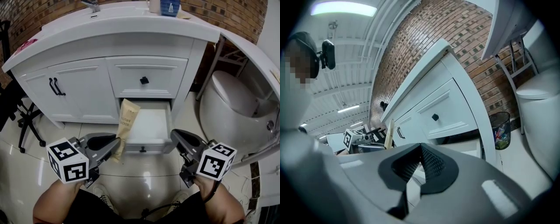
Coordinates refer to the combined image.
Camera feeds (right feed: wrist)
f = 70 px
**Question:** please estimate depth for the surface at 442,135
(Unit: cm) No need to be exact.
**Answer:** 32 centimeters

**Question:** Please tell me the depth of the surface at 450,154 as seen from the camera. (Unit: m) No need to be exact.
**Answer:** 0.07 meters

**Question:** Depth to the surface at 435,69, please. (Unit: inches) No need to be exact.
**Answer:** 10 inches

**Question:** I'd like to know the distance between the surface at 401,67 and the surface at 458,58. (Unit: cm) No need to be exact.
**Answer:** 91 centimeters

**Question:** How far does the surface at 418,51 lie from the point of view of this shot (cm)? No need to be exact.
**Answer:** 73 centimeters

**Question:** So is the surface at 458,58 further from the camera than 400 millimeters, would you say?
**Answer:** yes

